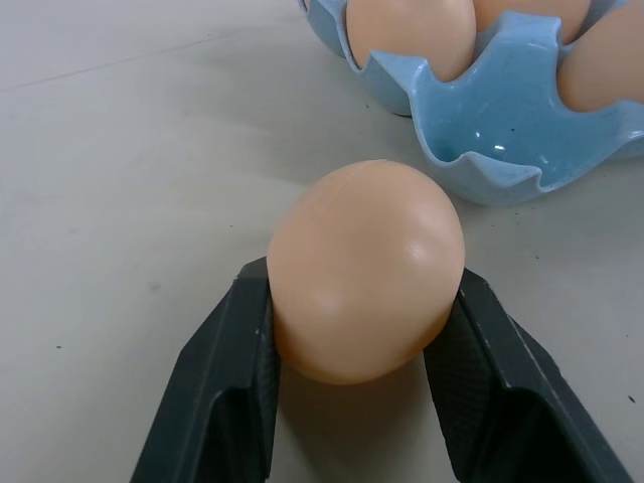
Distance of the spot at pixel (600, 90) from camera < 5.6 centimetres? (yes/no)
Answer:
no
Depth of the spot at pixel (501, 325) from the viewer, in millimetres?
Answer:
approximately 69 millimetres
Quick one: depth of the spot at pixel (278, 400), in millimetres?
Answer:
approximately 76 millimetres
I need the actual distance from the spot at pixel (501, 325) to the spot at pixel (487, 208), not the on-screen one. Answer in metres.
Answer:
approximately 0.056 metres
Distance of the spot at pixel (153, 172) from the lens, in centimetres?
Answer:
approximately 12.5 centimetres
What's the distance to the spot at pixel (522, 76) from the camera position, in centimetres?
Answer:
approximately 10.9 centimetres
